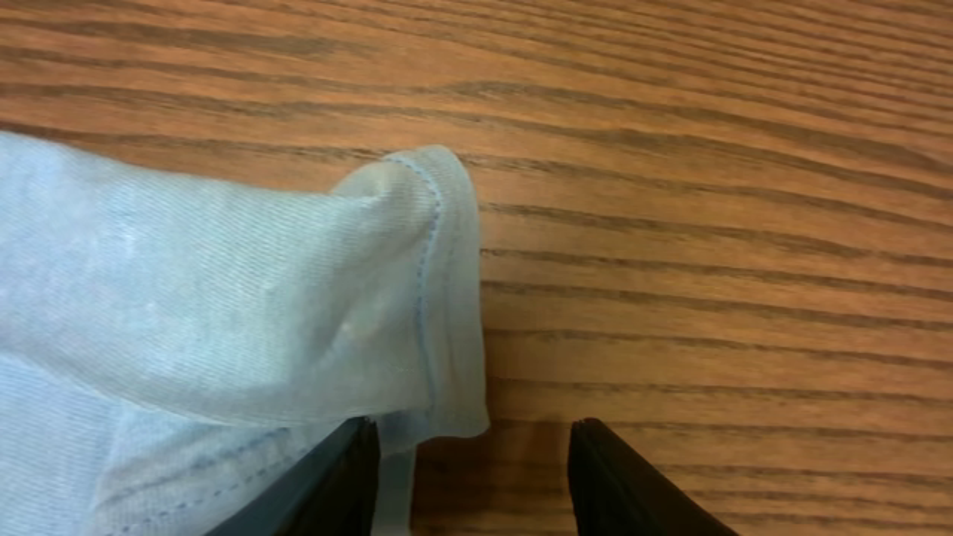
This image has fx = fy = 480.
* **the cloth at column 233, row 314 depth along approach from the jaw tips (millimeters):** 17
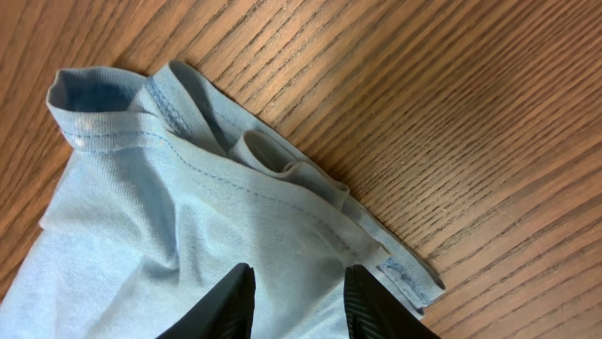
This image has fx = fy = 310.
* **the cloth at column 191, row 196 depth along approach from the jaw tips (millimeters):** 44
